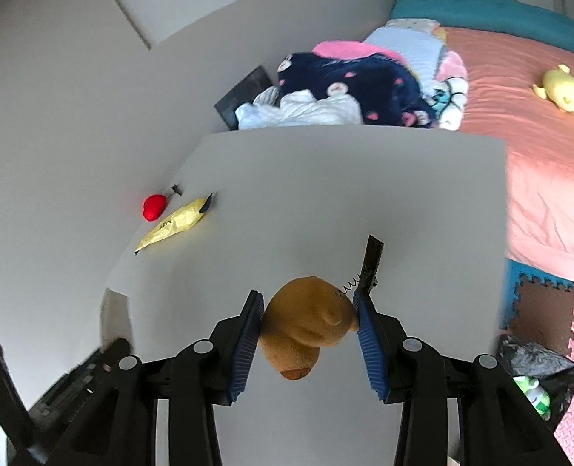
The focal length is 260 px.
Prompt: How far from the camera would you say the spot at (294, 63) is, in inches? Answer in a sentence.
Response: The z-distance from the camera to the spot at (294, 63) is 19.5 inches.

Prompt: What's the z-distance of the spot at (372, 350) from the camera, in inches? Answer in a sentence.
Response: The z-distance from the camera to the spot at (372, 350) is 3.2 inches.

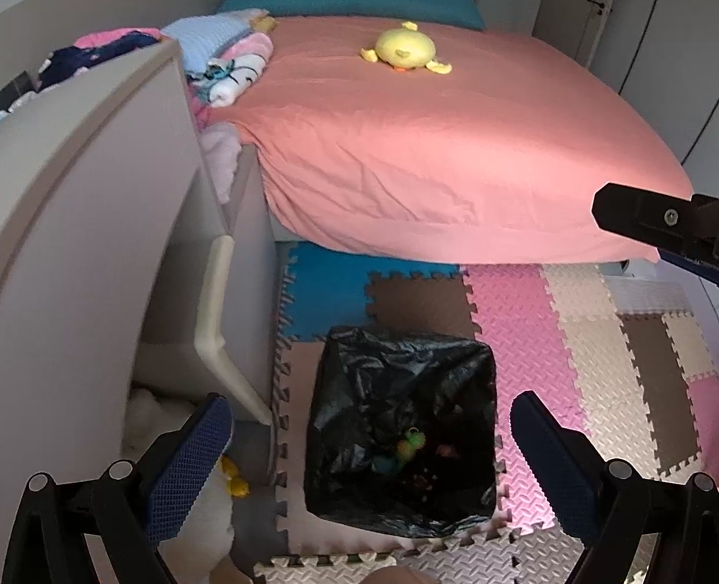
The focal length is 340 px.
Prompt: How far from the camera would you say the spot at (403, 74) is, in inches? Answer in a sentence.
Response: The z-distance from the camera to the spot at (403, 74) is 33.2 inches.

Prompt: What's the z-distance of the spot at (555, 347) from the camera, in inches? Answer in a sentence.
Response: The z-distance from the camera to the spot at (555, 347) is 35.1 inches.

